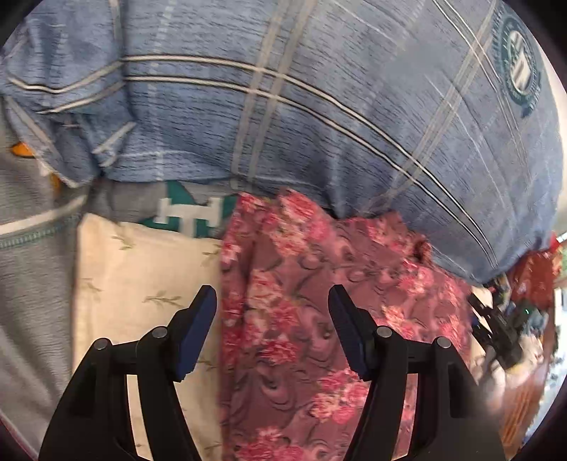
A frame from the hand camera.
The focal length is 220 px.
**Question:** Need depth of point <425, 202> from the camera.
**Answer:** about 181 millimetres

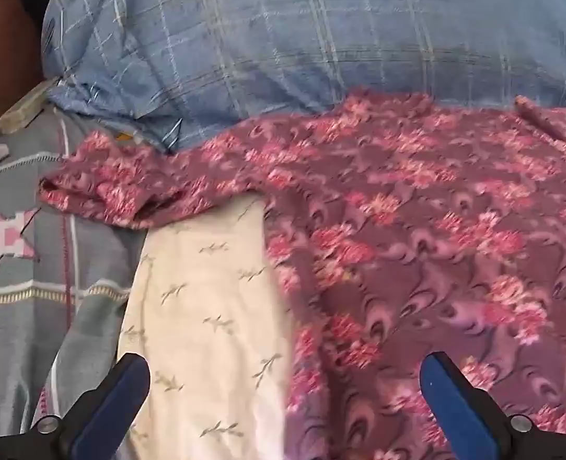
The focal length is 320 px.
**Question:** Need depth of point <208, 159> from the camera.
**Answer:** about 370 millimetres

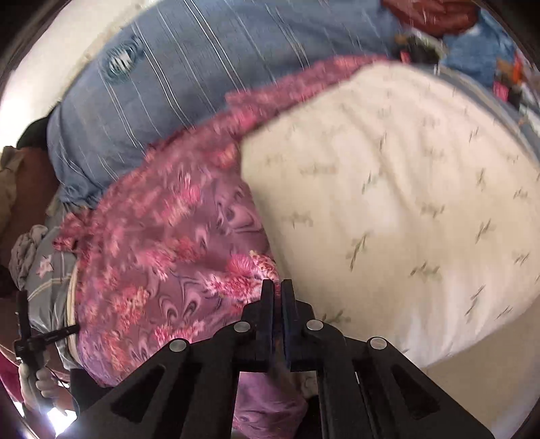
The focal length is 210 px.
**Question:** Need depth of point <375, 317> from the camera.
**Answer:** about 104 millimetres

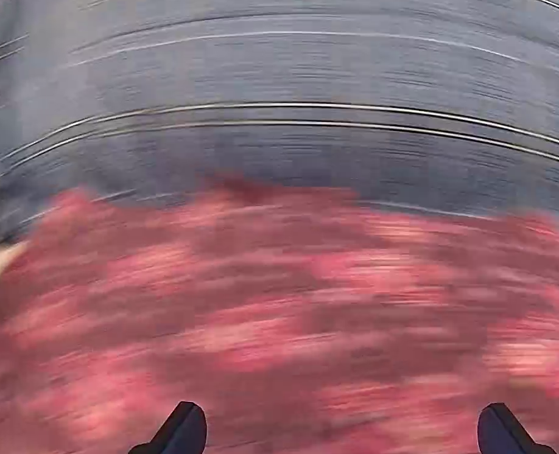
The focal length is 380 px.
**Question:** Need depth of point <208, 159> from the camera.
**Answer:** about 320 millimetres

